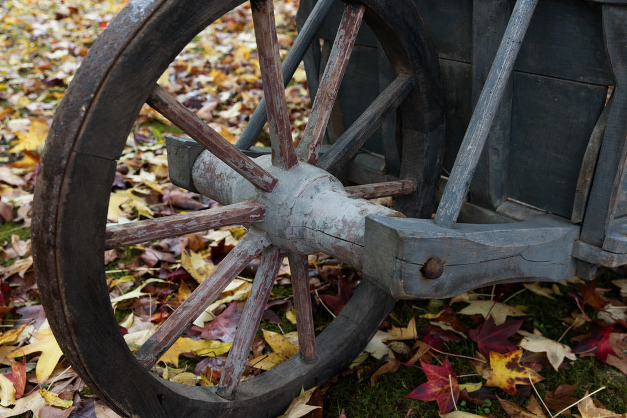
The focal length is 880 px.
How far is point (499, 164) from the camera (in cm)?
166.7
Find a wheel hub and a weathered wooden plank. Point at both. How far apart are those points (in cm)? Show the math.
Wheel hub: pixel (295, 207), depth ~ 148.9 cm
Weathered wooden plank: pixel (465, 254), depth ~ 138.9 cm
Difference across the image ~ 27.9 cm
Depth difference = 148.9 - 138.9 = 10.0 cm
Straight-line distance = sqrt(difference across the image**2 + depth difference**2) = sqrt(27.9**2 + 10.0**2) = 29.6 cm
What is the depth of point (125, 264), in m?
2.136
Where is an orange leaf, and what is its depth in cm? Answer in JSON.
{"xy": [510, 372], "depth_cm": 167.8}
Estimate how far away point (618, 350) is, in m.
1.795
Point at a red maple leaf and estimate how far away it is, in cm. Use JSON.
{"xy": [438, 386], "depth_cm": 164.3}
